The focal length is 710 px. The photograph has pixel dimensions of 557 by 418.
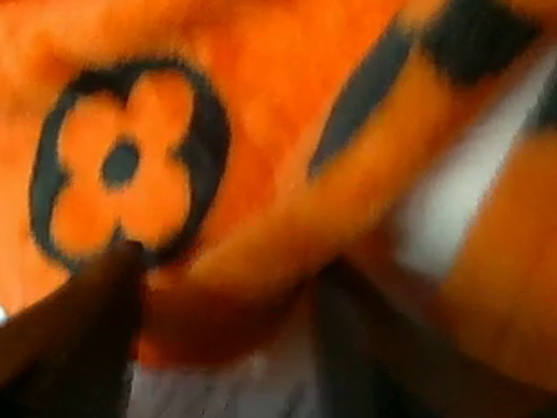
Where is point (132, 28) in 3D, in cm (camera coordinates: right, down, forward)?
(-3.0, -3.8, 14.5)

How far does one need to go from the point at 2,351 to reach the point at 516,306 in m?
0.070

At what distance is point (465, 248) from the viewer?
0.350ft

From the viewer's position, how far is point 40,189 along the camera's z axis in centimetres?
17.2

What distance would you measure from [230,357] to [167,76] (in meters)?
0.060

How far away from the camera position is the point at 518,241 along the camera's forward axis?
0.334 feet

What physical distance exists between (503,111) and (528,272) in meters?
0.023

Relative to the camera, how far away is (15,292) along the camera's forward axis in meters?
0.189

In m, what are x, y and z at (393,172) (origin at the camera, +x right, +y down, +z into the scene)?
(0.017, -0.005, 0.105)

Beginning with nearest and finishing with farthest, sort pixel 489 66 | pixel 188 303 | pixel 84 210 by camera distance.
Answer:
pixel 489 66, pixel 188 303, pixel 84 210

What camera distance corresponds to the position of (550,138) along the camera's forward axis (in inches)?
3.83

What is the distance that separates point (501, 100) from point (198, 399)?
73mm

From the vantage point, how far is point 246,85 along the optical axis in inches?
5.55

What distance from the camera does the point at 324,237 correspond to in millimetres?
112

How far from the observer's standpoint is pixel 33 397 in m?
0.072

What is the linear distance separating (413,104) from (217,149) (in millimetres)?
57

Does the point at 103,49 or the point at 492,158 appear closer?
the point at 492,158

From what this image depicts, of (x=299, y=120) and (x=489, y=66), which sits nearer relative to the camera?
(x=489, y=66)

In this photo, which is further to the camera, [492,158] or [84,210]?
[84,210]

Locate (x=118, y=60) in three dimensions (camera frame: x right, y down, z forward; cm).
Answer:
(-3.5, -3.2, 15.2)

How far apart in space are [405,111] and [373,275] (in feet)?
0.095

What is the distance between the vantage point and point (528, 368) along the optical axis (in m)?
0.104

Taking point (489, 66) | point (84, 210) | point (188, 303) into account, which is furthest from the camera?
point (84, 210)
